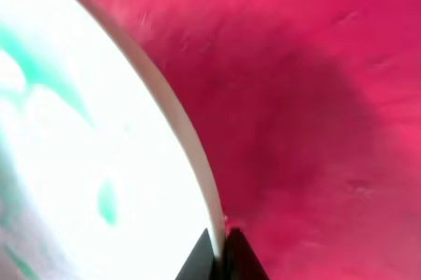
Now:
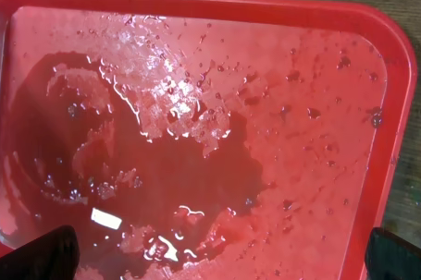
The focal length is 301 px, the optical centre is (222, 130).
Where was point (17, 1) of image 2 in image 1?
out of view
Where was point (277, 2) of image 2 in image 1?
out of view
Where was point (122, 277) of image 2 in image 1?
out of view
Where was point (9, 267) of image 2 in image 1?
on the gripper
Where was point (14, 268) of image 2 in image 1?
on the gripper
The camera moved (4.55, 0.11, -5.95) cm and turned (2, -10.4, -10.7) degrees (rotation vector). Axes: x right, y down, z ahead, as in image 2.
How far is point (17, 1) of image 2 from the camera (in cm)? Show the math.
Same point in image 1: out of view, so can't triangulate
Depth by eye ≈ 31.1 cm
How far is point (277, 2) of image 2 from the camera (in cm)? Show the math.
Same point in image 1: out of view, so can't triangulate
Depth by eye ≈ 20.9 cm
